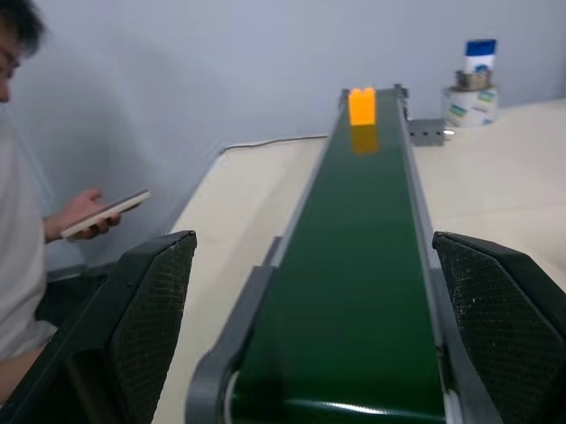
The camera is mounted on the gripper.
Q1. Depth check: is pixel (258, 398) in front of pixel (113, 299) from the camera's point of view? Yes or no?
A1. no

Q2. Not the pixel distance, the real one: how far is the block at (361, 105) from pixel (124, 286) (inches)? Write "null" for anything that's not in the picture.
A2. 17.6 inches

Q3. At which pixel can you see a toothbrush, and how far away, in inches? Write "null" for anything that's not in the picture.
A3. null

